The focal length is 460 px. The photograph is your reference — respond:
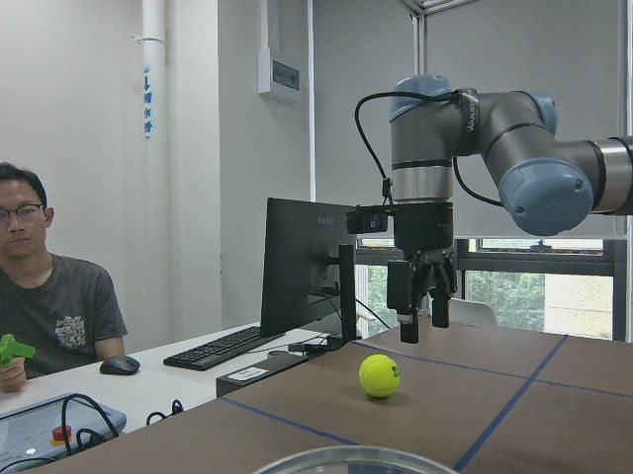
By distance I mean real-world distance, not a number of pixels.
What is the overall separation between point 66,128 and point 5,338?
5.111 ft

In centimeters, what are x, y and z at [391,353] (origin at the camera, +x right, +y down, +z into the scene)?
(16.3, 25.0, 100.5)

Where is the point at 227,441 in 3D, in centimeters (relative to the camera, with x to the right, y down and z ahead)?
(-11.7, 26.9, 60.7)

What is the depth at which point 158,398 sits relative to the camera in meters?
1.024

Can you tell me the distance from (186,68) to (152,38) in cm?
24.3

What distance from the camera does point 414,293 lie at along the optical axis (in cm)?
53.6

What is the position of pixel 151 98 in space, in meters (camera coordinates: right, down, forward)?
(-0.887, -0.760, 2.473)

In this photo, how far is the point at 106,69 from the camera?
2444 mm

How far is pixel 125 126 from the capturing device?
2.532 meters

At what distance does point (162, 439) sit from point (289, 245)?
567mm

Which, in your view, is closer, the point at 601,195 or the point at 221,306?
the point at 601,195

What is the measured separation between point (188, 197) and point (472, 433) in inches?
84.13

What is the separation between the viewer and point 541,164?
458mm

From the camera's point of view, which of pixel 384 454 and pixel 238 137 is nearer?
pixel 384 454

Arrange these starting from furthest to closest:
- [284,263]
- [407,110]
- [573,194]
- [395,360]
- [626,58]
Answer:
[626,58]
[284,263]
[395,360]
[407,110]
[573,194]

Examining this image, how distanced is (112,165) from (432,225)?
2.343m

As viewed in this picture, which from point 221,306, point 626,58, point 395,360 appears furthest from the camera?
point 221,306

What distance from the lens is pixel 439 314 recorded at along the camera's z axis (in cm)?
60.6

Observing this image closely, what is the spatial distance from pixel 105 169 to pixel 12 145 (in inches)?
17.33

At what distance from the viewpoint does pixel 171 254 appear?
2.592 m

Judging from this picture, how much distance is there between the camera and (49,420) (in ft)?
2.821

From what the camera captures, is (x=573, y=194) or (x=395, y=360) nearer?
(x=573, y=194)

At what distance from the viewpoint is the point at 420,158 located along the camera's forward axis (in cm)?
53.0
